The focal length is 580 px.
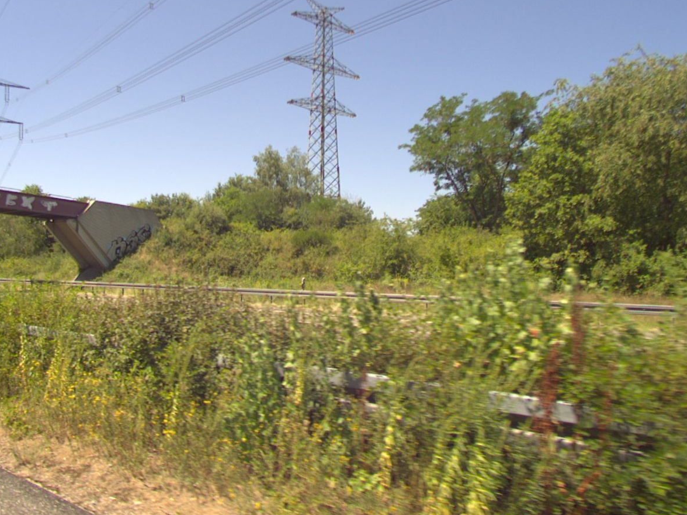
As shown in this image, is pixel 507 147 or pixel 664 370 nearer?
pixel 664 370

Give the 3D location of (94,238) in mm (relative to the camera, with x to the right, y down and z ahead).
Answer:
(-18852, -1408, 41943)

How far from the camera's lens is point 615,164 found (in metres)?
27.2

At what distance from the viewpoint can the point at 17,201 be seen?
3713 centimetres

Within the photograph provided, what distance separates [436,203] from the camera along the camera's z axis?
2423 inches

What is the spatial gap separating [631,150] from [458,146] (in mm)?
21491

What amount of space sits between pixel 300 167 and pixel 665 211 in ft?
165

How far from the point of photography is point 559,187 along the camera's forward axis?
2833 cm

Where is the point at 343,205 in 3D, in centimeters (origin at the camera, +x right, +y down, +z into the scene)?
(-20, -472, 5523)

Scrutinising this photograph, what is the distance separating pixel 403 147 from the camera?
47.3 metres

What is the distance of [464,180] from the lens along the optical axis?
45402mm

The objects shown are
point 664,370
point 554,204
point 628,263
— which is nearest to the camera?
point 664,370

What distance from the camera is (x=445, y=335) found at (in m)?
3.94

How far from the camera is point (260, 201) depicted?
5870 cm

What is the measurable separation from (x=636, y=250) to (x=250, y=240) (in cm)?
2932

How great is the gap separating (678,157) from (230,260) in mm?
25578

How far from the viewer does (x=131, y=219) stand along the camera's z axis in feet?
147

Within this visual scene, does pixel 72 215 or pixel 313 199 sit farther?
pixel 313 199

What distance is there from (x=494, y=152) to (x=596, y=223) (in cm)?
1734

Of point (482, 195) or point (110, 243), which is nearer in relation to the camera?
point (110, 243)

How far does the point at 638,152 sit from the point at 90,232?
1364 inches

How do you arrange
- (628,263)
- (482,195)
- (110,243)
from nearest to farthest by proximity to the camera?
(628,263), (110,243), (482,195)

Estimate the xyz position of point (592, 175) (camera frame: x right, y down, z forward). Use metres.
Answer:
(10.94, -3.58, 28.13)
